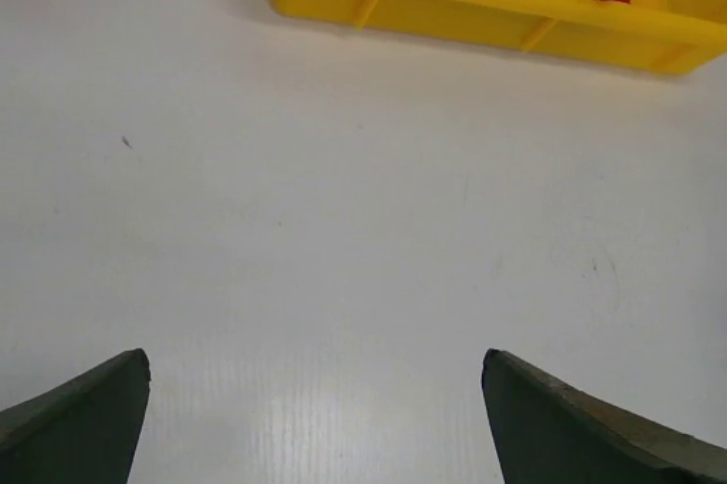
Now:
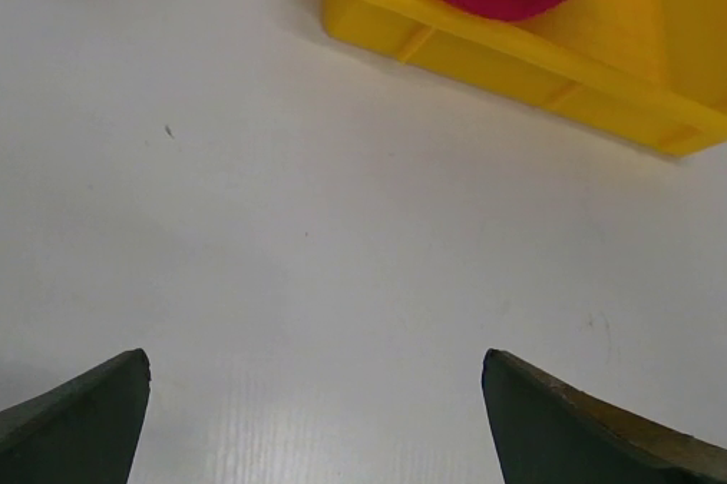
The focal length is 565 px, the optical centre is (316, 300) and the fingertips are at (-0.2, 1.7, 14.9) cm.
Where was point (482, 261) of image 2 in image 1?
[468, 223]
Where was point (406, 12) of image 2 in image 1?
out of view
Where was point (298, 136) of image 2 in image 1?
[259, 124]
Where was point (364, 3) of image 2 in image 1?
out of view
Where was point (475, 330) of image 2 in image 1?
[468, 296]
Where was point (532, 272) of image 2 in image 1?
[524, 226]
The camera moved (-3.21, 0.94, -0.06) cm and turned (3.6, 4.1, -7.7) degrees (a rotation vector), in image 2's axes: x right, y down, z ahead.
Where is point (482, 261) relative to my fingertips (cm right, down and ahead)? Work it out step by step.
In image 1: (468, 223)
Lens distortion: small
With the camera's turn undone = (468, 223) rotated by (-3.6, -4.1, 7.7) degrees = (431, 278)
Parallax in x = 431 − 482 = -51 px
Pixels from centre = 431 − 316 = 115 px
Depth = (focal length × move right − pixels from centre × move ahead) / parallax = (565 × (-3.21) − 115 × (-0.06)) / (-51) = (-1813.65 − (-6.9)) / (-51) = -1806.75 / (-51) = 35.4 cm
Right of the camera = (x − centre x) × depth / focal length = (482 − 316) × 35.4 / 565 = 10.4 cm
Down from the camera = (y − centre y) × depth / focal length = (261 − 300) × 35.4 / 565 = -2.4 cm
Offset = (right, down, depth) − fingertips = (10.4, -2.4, 35.4) − (-0.2, 1.7, 14.9) = (10.6, -4.1, 20.5) cm
Between the fingers? no
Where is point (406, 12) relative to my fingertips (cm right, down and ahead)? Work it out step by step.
In image 1: out of view, so can't triangulate
Estimated depth ≈ 30.7 cm
Right of the camera ≈ 5.0 cm
Down from the camera ≈ -15.9 cm
Offset = (right, down, depth) − fingertips = (5.0, -15.9, 30.7) − (-0.2, 1.7, 14.9) = (5.2, -17.6, 15.8) cm
Between the fingers? no
